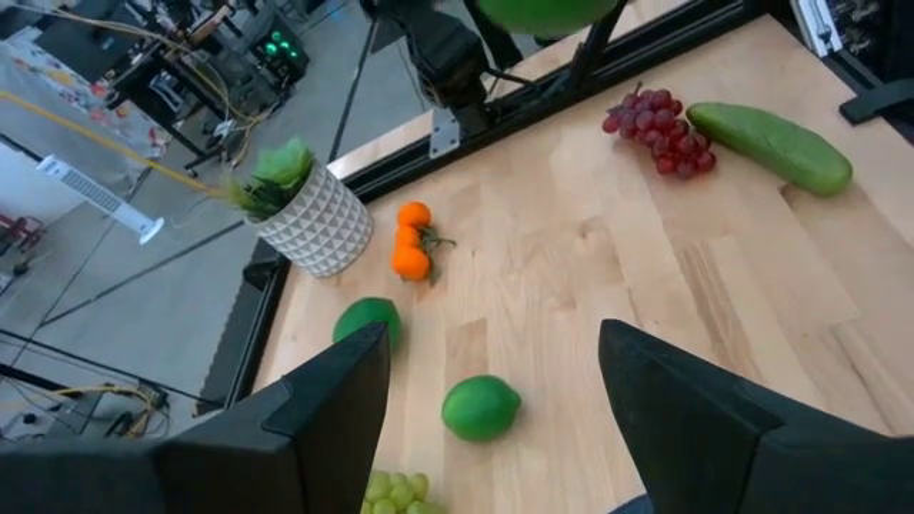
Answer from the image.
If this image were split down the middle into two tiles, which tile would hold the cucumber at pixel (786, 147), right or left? right
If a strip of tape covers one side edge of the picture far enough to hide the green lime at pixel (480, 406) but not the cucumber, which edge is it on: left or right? left
